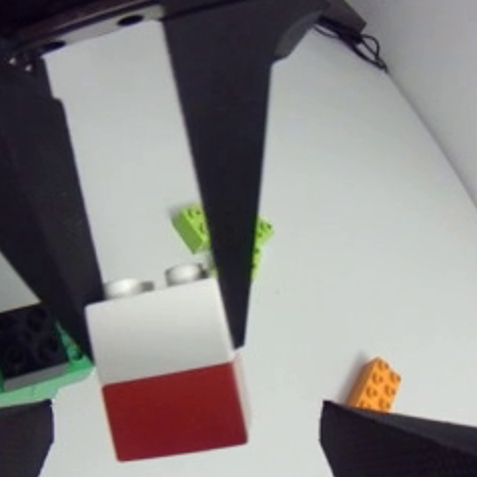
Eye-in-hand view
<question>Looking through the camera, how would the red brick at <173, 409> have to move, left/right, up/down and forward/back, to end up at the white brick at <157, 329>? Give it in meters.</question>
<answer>Left by 0.004 meters, up by 0.018 meters and forward by 0.001 meters</answer>
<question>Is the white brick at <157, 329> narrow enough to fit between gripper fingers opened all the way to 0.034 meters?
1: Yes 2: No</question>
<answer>1</answer>
